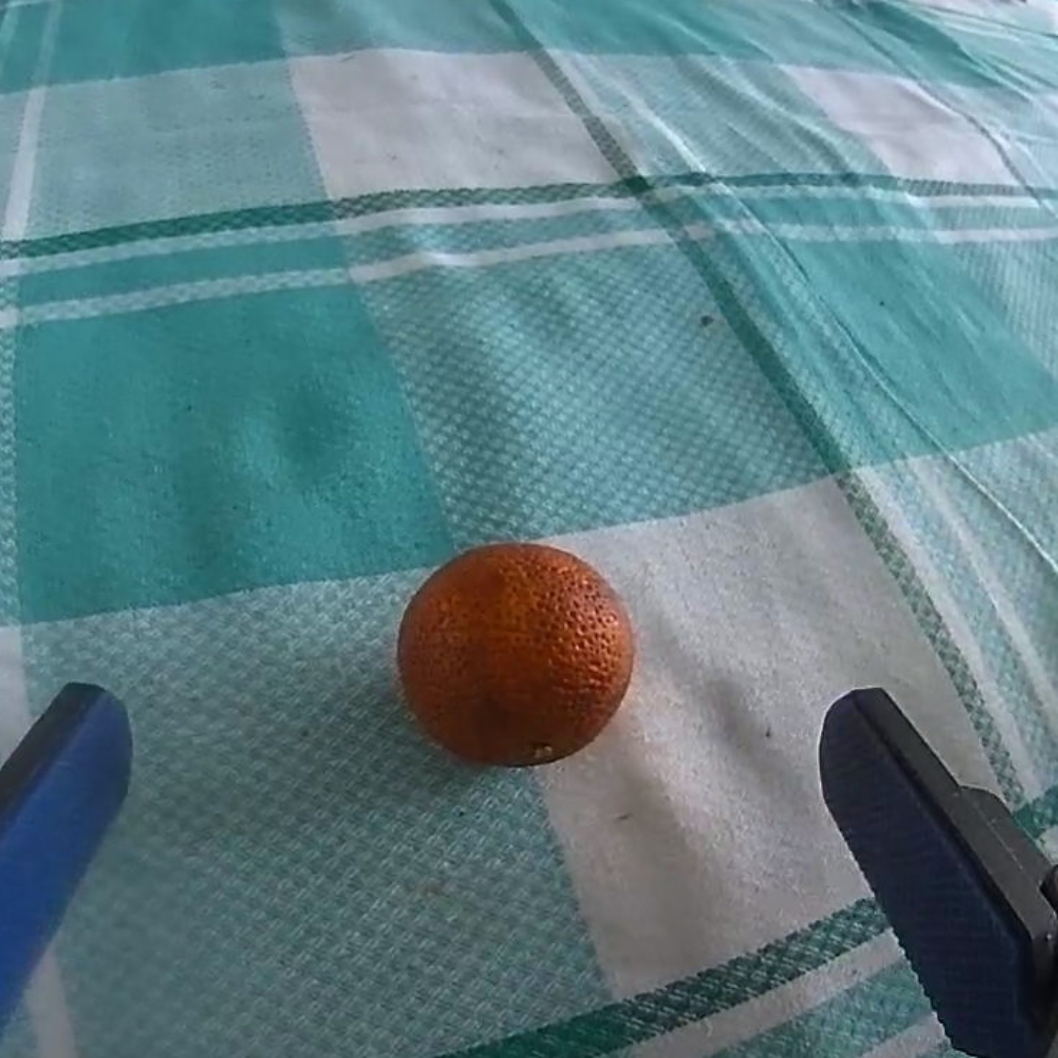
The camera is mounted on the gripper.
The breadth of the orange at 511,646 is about 3.2 cm.
